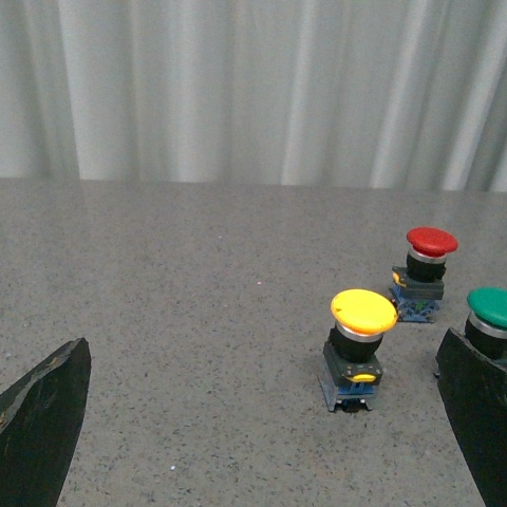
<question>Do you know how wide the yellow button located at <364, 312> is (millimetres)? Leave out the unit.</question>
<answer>38</answer>
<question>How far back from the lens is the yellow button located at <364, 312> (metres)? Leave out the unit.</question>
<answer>0.251</answer>
